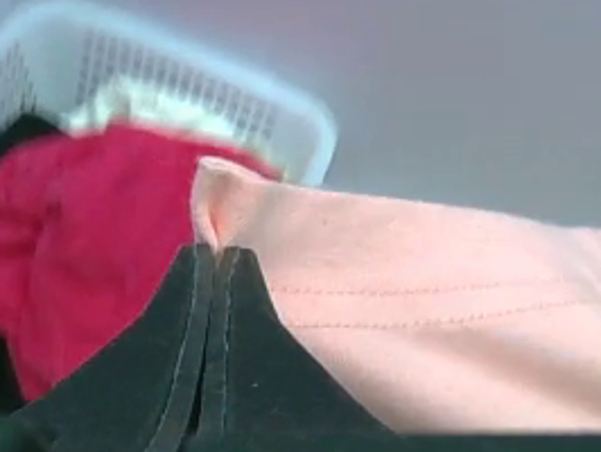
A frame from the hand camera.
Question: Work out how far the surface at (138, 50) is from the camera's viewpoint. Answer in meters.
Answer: Depth: 0.674 m.

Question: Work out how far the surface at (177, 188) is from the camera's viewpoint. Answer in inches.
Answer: It's about 24.0 in away.

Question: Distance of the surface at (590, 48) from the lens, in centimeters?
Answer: About 57.0 cm from the camera.

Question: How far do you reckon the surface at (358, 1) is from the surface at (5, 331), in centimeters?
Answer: 31.1 cm

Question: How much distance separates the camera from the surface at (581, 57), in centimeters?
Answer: It's roughly 57.7 cm from the lens.

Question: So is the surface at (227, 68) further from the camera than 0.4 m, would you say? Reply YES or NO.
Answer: YES.

